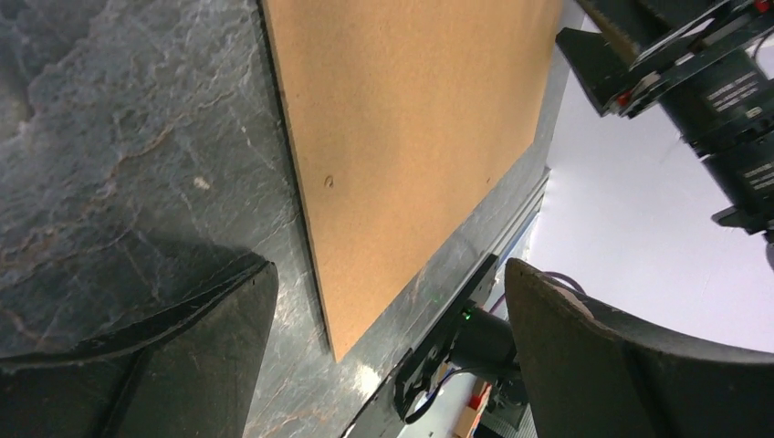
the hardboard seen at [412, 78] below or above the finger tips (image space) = above
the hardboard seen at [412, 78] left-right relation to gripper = right
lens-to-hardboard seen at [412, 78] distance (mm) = 184
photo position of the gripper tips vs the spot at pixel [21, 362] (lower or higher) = higher
